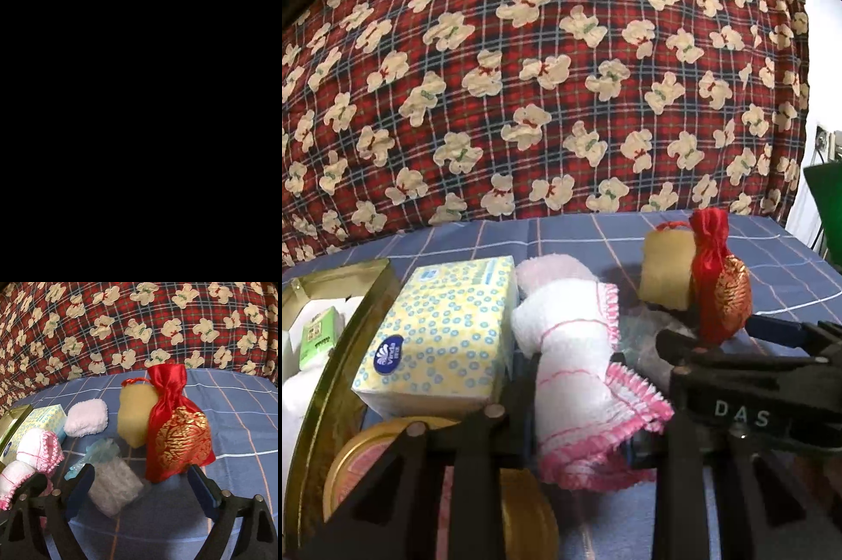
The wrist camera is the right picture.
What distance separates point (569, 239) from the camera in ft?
1.17

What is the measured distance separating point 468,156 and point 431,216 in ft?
0.40

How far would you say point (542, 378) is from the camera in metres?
0.09

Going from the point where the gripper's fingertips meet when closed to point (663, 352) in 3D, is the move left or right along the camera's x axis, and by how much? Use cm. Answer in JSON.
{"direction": "right", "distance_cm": 5.3}

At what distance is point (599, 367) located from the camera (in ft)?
0.29

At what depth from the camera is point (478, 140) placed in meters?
0.34

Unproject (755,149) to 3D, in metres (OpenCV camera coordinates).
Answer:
(0.393, -0.281, 0.388)

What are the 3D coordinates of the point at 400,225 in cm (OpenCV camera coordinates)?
(-28.4, -9.9, 39.4)

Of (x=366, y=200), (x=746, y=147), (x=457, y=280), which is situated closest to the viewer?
(x=457, y=280)

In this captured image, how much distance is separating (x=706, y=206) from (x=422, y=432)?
56.2cm

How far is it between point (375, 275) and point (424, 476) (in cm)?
25.6

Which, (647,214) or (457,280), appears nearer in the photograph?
(457,280)

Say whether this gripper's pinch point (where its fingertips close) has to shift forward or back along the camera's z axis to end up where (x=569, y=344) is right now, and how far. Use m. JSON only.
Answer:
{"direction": "back", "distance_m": 0.026}

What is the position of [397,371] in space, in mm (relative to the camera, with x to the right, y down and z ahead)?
(-89, 47, 115)

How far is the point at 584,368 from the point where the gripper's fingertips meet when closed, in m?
0.04

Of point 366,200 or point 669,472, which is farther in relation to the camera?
point 366,200

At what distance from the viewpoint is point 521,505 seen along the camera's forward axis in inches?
2.87

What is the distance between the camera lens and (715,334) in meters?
0.18

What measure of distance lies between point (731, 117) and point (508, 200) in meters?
0.44

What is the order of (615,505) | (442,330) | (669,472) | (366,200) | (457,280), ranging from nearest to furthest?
(669,472) < (615,505) < (442,330) < (457,280) < (366,200)

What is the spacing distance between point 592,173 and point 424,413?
406 mm

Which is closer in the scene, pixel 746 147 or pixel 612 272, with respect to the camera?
pixel 612 272

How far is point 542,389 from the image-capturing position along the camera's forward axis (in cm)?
8.4

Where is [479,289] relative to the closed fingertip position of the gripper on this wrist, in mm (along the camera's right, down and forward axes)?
(-63, -36, 43)

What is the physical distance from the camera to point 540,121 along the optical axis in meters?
0.34

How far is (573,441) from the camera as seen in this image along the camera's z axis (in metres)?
0.07

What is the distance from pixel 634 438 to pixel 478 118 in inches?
16.00
